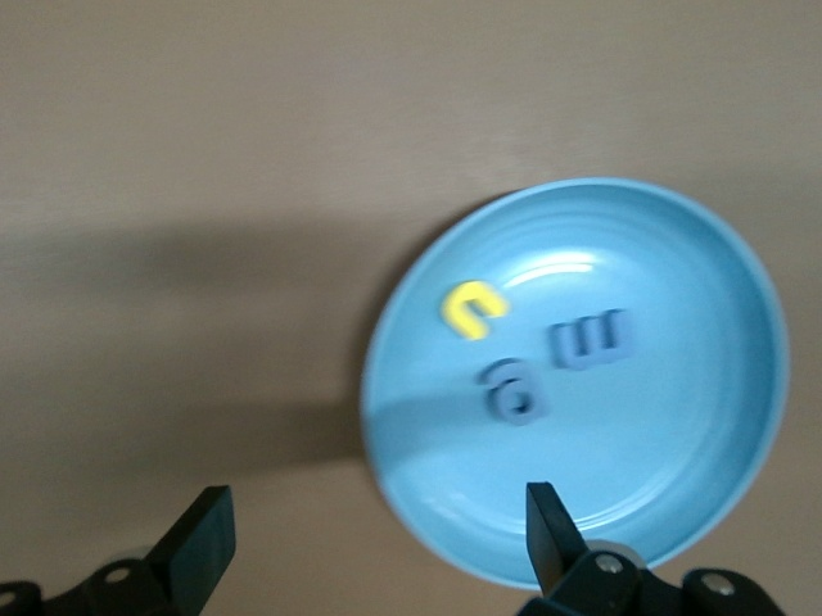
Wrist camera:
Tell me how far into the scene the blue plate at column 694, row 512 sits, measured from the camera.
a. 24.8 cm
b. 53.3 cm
a. 24.8 cm
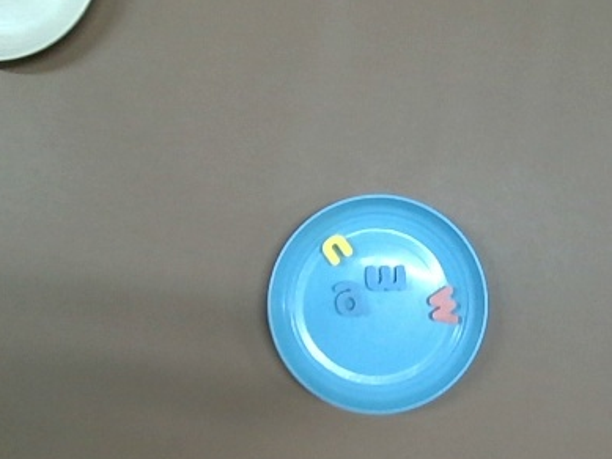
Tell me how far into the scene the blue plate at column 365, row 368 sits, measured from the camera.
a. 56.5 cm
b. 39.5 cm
a. 56.5 cm
